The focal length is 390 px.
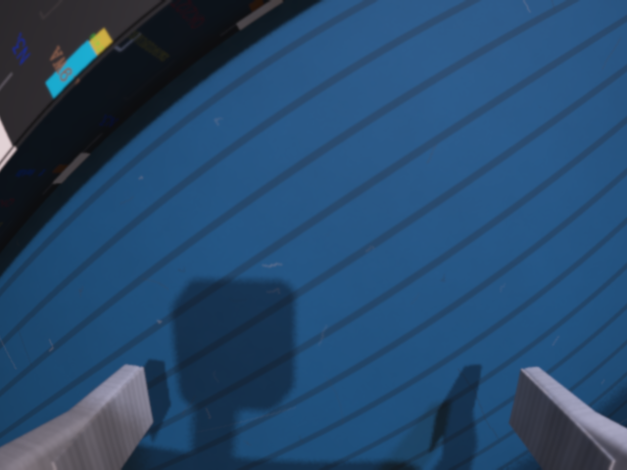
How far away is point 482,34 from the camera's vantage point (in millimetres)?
100

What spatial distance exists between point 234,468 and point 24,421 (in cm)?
9.7

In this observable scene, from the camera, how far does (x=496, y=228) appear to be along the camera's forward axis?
0.109 meters

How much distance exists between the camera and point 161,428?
122mm

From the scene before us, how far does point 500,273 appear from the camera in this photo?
11.1cm

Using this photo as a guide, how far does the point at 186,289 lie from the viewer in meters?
0.114

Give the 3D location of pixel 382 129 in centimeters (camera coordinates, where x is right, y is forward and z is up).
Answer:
(1.9, 10.6, 2.9)

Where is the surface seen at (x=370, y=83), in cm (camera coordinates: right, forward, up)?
(1.6, 10.4, 4.2)

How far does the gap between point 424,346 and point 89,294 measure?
0.357 ft

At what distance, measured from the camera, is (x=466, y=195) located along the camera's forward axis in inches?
4.24

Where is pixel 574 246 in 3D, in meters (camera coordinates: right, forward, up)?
(0.085, 0.109, -0.004)

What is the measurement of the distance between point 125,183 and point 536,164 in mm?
125

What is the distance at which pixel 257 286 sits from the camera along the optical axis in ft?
0.371

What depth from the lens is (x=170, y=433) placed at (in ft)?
0.400

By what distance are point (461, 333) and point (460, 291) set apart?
0.014m

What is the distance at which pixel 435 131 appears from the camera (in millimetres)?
105

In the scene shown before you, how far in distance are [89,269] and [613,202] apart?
6.92 inches
